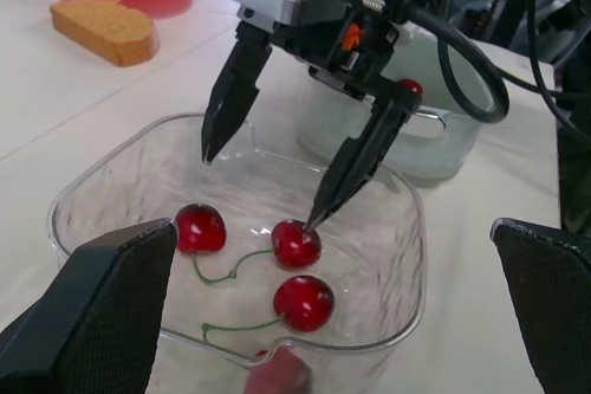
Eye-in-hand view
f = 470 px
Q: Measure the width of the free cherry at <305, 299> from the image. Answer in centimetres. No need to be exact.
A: About 3 cm.
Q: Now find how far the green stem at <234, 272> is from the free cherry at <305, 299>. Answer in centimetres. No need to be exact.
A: roughly 6 cm
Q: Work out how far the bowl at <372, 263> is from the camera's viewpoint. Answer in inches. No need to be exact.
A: About 12 in from the camera.
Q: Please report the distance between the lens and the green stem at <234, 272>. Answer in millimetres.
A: Roughly 281 mm from the viewpoint.
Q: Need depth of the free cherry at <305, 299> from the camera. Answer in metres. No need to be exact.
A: Looks like 0.24 m.
